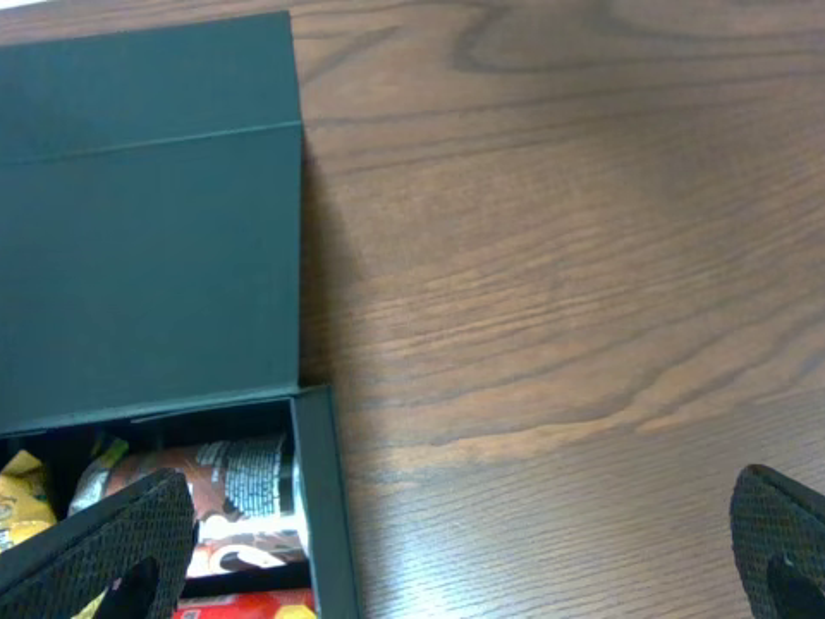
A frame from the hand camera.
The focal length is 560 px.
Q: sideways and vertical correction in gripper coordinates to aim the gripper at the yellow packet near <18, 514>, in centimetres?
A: 22 cm left, then 14 cm down.
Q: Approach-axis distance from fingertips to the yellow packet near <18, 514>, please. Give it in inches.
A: 5 in.
